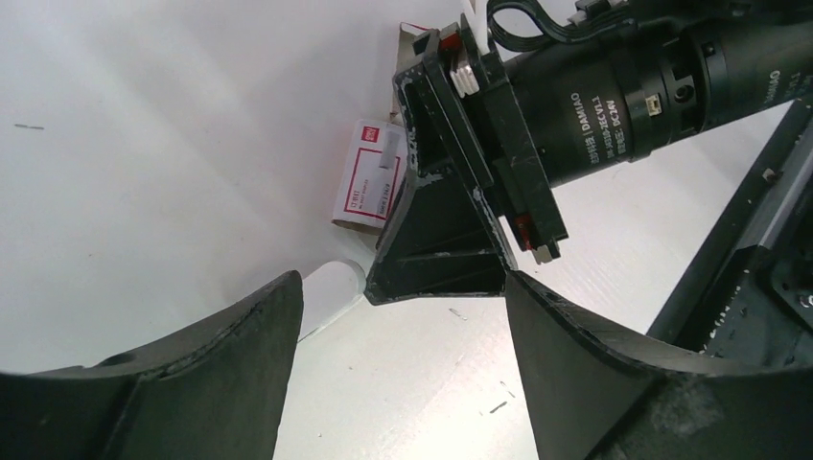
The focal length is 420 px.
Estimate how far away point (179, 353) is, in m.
0.078
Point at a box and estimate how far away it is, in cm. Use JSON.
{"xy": [369, 172], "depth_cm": 24.7}
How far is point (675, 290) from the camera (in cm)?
30.7
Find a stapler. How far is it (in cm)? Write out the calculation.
Location: (331, 287)
Edge pixels: (310, 275), (338, 316)
Span in pixels = √((338 - 310)² + (316 - 275)²) = 50 px
Real span ≈ 2.5 cm
Distance from the camera = focal length · real span / span in pixels = 420 · 2.5 / 50 = 21.0 cm
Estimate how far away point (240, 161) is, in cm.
24.4
